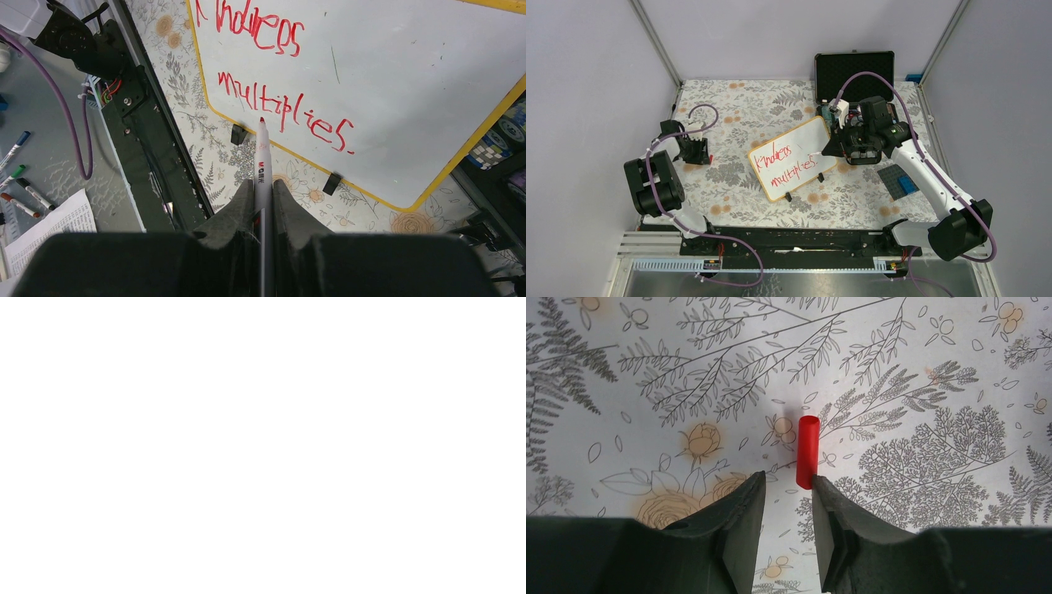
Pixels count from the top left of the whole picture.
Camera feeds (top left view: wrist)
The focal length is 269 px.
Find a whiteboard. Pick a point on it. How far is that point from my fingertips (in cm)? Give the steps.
Where the fingertips would meet: pixel (264, 184), depth ≈ 14.9 cm
Whiteboard: pixel (403, 93), depth ≈ 20.8 cm
Forward = object depth - fingertip depth = 20.8 - 14.9 = 5.9 cm
Right of the fingertips ≈ 10.8 cm
Down from the fingertips ≈ -6.4 cm
Distance = √(forward² + right² + down²) = √(5.9² + 10.8² + (-6.4)²) = 13.9 cm
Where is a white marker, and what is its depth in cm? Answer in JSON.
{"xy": [262, 158], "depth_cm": 14.5}
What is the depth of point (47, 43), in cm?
38.0
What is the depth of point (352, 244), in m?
0.032
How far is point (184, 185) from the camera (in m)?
0.436
